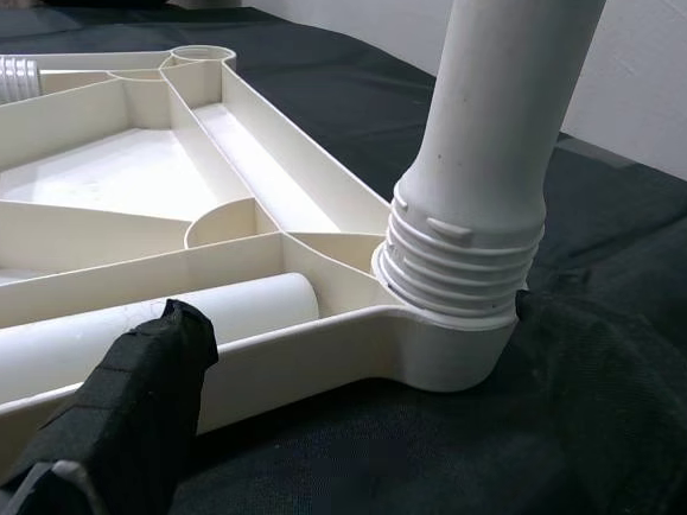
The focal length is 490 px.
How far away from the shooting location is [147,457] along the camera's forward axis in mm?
70

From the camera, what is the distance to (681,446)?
0.06m

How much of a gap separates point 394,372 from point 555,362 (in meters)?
0.08

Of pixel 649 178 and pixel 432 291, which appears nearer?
pixel 432 291

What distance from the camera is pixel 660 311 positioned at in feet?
0.72

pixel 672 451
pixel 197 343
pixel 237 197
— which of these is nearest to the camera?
pixel 672 451

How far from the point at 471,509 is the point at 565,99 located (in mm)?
113

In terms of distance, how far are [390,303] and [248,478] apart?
0.220ft

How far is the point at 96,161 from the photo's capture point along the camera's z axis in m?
0.30

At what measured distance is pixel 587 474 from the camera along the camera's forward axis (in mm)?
78

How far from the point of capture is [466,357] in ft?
0.52

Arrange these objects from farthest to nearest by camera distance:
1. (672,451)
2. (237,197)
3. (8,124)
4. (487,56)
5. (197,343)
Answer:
1. (8,124)
2. (237,197)
3. (487,56)
4. (197,343)
5. (672,451)

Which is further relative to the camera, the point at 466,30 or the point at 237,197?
the point at 237,197

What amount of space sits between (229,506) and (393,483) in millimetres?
46

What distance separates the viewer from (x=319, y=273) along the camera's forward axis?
180mm

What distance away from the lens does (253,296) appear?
0.17m

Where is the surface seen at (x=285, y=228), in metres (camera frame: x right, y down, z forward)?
(-0.030, -0.016, 0.255)

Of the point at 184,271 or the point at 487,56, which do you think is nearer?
the point at 487,56

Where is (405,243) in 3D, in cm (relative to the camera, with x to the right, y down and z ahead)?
(1.9, -0.4, 14.6)

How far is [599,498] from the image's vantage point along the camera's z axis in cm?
7.5

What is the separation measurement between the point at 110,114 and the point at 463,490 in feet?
1.08

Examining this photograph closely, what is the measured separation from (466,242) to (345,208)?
0.373 ft

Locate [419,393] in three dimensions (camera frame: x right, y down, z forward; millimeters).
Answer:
(26, 47, 166)
